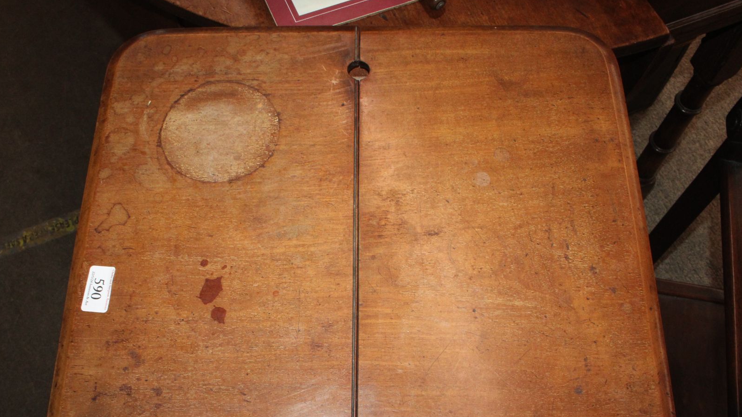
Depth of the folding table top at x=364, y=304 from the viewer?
21.0 inches
